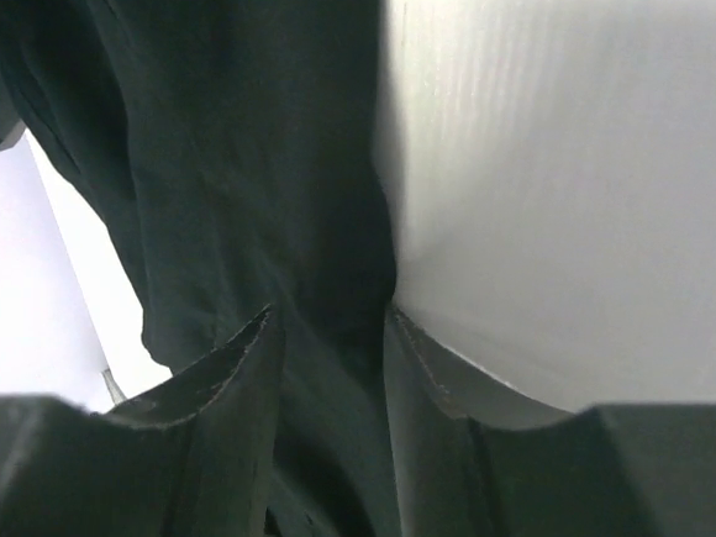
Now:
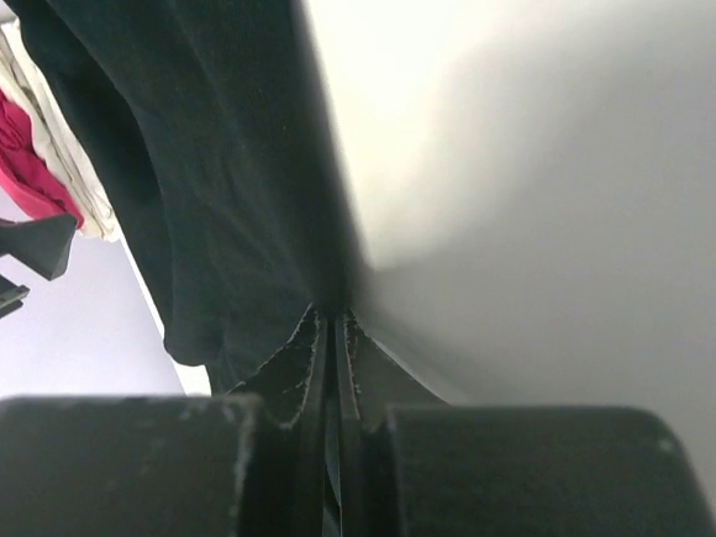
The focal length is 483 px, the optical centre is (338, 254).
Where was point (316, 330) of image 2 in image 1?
on the gripper
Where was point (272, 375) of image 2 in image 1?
on the gripper
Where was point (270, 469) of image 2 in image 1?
on the gripper
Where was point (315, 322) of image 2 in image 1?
on the gripper
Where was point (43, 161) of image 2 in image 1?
out of view
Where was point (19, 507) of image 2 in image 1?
on the gripper
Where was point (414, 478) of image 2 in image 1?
on the gripper
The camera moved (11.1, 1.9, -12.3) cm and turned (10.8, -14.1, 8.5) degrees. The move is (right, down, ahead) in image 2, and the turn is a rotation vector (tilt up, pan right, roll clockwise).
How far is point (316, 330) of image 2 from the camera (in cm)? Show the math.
Match in image 1: it moves with the camera, so can't triangulate
Depth by eye: about 11.6 cm
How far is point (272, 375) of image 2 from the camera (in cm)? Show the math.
Match in image 1: it moves with the camera, so can't triangulate
Depth by eye: about 8.8 cm
